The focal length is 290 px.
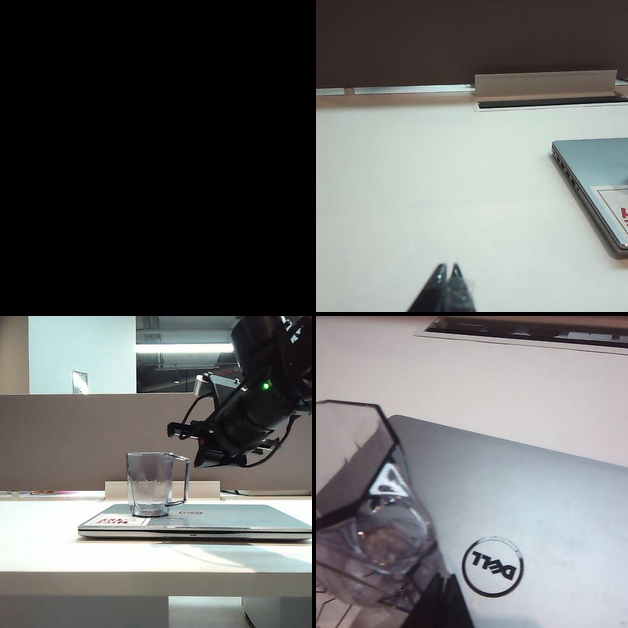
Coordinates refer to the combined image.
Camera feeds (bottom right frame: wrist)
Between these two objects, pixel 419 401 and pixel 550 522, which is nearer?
pixel 550 522

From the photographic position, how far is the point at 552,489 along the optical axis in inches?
8.93

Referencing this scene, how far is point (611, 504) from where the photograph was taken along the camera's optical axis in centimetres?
21.2

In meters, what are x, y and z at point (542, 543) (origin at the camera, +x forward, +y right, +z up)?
(0.199, 0.047, -0.048)

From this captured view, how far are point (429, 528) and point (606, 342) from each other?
35.3cm

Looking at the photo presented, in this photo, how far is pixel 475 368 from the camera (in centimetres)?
39.4

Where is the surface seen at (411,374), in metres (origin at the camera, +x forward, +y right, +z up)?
(0.403, -0.082, 0.133)

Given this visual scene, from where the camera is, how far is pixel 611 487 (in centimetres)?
22.2

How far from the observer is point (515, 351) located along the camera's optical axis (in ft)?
1.345

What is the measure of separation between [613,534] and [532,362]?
264mm

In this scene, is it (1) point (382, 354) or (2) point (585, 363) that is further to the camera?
(1) point (382, 354)

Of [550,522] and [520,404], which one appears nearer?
[550,522]

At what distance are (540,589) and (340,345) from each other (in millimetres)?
488

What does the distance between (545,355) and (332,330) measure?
0.389 m

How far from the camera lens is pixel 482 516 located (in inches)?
8.60

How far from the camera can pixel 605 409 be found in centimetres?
31.0

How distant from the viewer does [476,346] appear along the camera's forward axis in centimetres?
43.2
